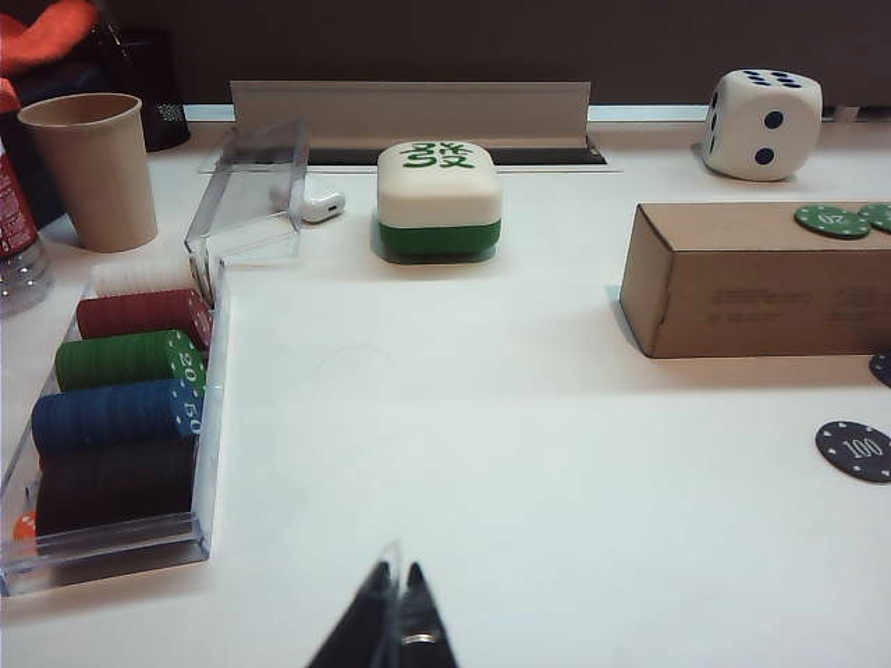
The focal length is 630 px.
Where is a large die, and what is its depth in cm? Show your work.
Pixel: (766, 112)
Edge pixels: (754, 179), (771, 70)
Span in pixels = √((771 − 754)² + (179 − 70)²) = 110 px
Actual span ≈ 9.9 cm
Depth = focal length × actual span ÷ span in pixels = 630 × 9.9 ÷ 110 = 56.7 cm
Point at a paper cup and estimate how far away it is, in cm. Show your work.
Pixel: (88, 135)
Edge pixels: (78, 95), (97, 250)
Span in pixels = √((97 − 78)² + (250 − 95)²) = 156 px
Actual span ≈ 10.7 cm
Depth = focal length × actual span ÷ span in pixels = 630 × 10.7 ÷ 156 = 43.2 cm
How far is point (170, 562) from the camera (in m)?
0.25
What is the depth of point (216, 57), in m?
0.66
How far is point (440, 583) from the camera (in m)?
0.24
